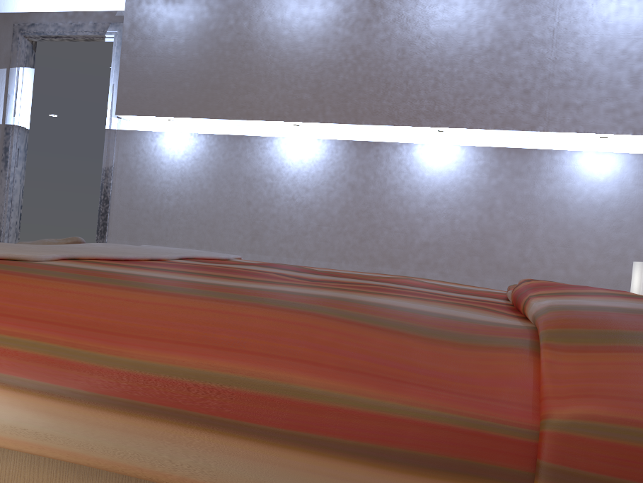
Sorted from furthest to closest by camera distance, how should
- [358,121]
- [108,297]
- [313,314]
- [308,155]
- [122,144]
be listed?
[122,144] → [308,155] → [358,121] → [108,297] → [313,314]

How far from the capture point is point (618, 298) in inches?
51.4

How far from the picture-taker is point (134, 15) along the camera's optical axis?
14.6ft

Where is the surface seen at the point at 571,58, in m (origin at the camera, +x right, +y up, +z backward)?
(1.45, 1.06, -3.67)

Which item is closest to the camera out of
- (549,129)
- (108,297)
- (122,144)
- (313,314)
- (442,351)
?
(442,351)

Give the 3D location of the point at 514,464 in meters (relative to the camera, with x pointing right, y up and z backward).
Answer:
(0.30, -0.34, -0.97)

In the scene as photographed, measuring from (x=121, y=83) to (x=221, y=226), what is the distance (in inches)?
49.2

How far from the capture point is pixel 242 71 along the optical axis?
4.21m

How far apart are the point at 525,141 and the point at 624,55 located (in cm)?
70

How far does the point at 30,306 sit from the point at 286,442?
2.03 ft

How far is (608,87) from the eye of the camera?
362 cm

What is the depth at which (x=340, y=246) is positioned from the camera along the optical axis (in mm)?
4232

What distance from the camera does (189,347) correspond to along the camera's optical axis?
1134 mm

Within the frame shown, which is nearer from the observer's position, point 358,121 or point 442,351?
point 442,351

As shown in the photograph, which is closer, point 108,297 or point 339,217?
point 108,297

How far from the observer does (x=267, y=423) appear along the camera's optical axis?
3.49 feet

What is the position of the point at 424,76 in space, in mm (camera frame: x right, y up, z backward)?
(635, 1013, -3891)

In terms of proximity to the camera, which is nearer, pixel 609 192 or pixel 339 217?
pixel 609 192

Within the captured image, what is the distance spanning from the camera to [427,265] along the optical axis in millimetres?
4077

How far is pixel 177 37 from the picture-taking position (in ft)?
14.3

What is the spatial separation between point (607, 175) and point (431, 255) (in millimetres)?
1145

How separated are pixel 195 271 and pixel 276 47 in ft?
9.08

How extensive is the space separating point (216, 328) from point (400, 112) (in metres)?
3.01
